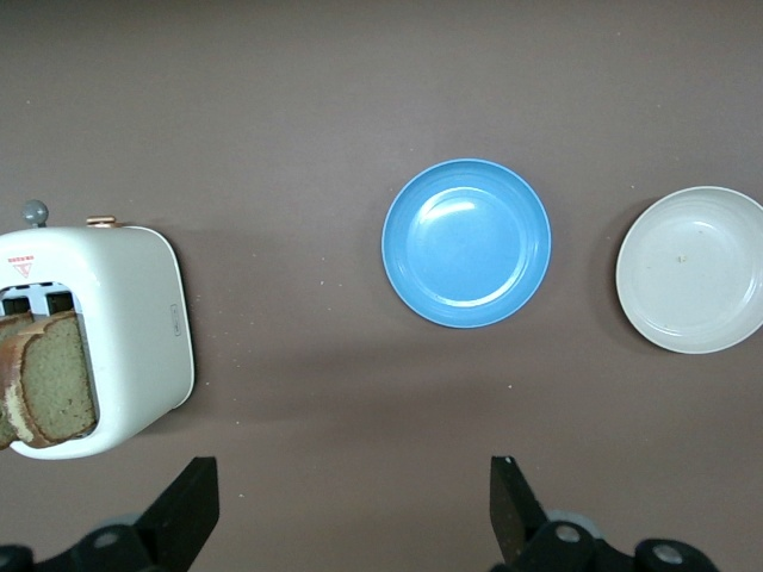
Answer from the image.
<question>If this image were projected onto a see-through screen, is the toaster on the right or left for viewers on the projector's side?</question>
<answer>left</answer>
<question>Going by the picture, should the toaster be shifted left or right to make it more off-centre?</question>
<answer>left</answer>
